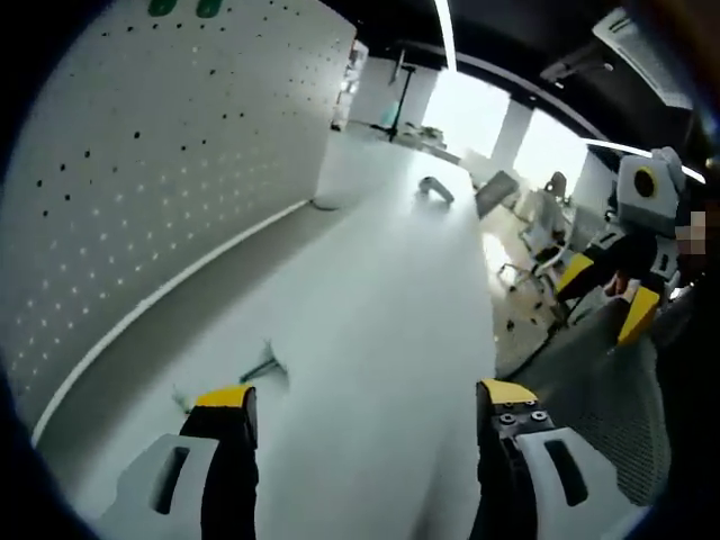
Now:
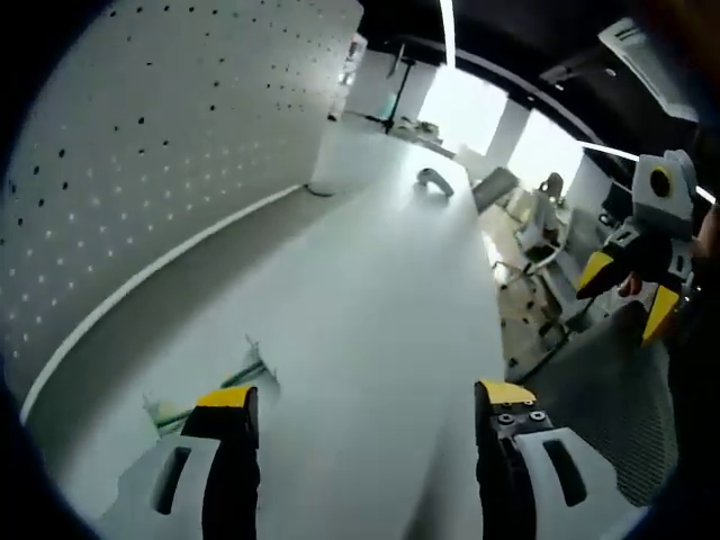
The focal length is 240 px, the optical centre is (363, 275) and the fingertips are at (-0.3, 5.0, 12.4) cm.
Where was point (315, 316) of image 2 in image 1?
[321, 320]
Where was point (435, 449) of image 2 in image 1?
[438, 449]
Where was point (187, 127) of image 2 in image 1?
[186, 144]
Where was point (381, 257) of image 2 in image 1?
[383, 265]
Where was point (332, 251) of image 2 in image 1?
[337, 262]
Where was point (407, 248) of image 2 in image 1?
[408, 256]
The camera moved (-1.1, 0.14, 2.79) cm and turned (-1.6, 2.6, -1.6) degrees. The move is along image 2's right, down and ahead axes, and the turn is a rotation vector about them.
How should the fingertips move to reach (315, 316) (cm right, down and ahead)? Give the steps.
Same point in image 1: (321, 320)
Lens distortion: small
With the camera's turn undone = (321, 320) rotated by (1.6, -2.6, 1.6) degrees = (309, 312)
Disparity in x = 309 - 315 = -6 px, too small to triangulate
Depth ≈ 21.1 cm
Right of the camera = (x - centre x) * depth / focal length = (315 - 363) * 21.1 / 240 = -4.2 cm
Down from the camera = (y - centre y) * depth / focal length = (316 - 275) * 21.1 / 240 = 3.6 cm
From the fingertips = (right, down, depth) - fingertips = (-4.2, 3.6, 21.1) - (-0.3, 5.0, 12.4) = (-3.9, -1.4, 8.7) cm
Between the fingers? no
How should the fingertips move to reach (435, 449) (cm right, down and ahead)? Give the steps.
Same point in image 1: (438, 449)
Lens distortion: too large to triangulate
Depth ≈ 14.3 cm
Right of the camera ≈ 5.6 cm
Down from the camera ≈ 13.5 cm
From the fingertips = (right, down, depth) - fingertips = (5.6, 13.5, 14.3) - (-0.3, 5.0, 12.4) = (5.9, 8.5, 1.9) cm
Between the fingers? no
